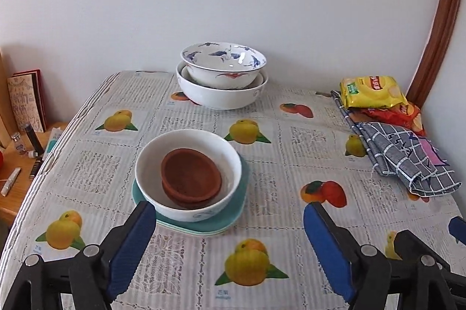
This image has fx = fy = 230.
Prompt: Between the larger white bowl at (222, 100) and the brown dish, what's closest to the camera?
A) the brown dish
B) the larger white bowl
Response: A) the brown dish

Prompt: I need the actual distance from the grey checked cloth at (395, 150) to the brown dish at (191, 178), not the on-screen one.
A) 49 mm
B) 380 mm
C) 192 mm
D) 97 mm
Response: B) 380 mm

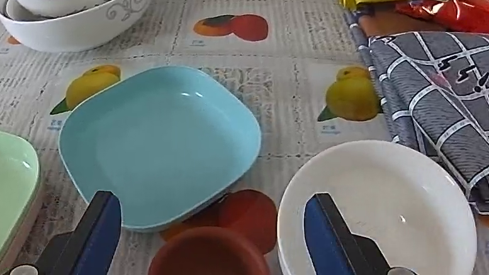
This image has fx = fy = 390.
Prompt: Between the blue plate and the white bowl at (392, 194), what's closest to the camera?
A) the white bowl
B) the blue plate
Response: A) the white bowl

Prompt: I need the actual distance from the white bowl at (392, 194) to the blue plate at (165, 140), not the on-screen one.
A) 315 mm
B) 182 mm
Response: B) 182 mm

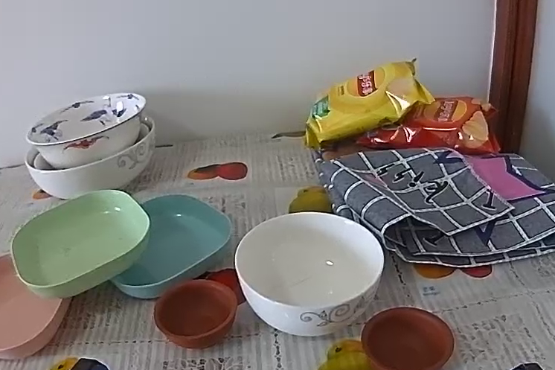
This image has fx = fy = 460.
Prompt: Between the teal plate at (190, 234) and the white bowl at (309, 272), what's closest to the camera?
A) the teal plate
B) the white bowl
Response: B) the white bowl

Prompt: I need the actual distance from the green plate at (82, 241) to the white bowl at (309, 272), not the on-screen one.
A) 243 mm
B) 119 mm
Response: A) 243 mm

